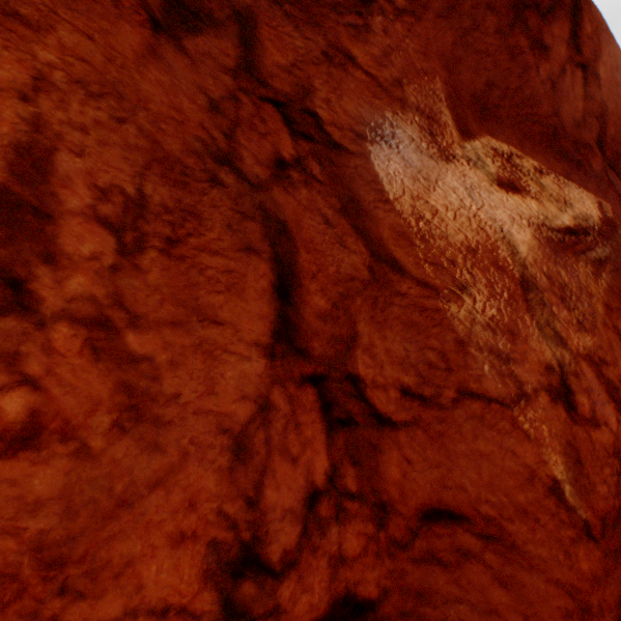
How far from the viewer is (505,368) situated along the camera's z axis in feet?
9.14

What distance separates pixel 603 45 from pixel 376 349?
651cm

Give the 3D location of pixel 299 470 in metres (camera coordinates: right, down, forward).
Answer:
(-0.07, 0.99, 2.05)

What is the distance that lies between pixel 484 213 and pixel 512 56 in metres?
2.80

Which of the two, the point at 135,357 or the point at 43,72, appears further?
the point at 43,72

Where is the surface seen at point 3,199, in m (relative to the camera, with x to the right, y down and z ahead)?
(-1.29, -0.47, 1.40)

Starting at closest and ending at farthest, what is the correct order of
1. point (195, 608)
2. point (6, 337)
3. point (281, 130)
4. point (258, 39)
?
point (6, 337)
point (195, 608)
point (281, 130)
point (258, 39)

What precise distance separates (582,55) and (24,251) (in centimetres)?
720

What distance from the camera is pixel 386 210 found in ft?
9.87

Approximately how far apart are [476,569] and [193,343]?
8.70 ft

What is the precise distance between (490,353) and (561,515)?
1.37 m

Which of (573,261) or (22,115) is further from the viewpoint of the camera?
(573,261)

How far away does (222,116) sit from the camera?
251 cm

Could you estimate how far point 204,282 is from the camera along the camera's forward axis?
1915mm

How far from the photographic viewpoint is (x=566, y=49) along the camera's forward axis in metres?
4.77

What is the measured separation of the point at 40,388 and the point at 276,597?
1.61m

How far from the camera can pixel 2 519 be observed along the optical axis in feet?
4.04

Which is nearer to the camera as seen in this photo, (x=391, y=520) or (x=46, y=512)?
(x=46, y=512)

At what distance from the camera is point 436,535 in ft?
8.29

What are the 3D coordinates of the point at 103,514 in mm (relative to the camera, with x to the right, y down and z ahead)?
(-872, 859, 1393)

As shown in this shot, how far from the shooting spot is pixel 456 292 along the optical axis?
2.86 m

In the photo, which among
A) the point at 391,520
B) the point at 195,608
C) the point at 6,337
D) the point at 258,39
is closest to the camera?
the point at 6,337

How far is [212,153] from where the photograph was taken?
7.28ft
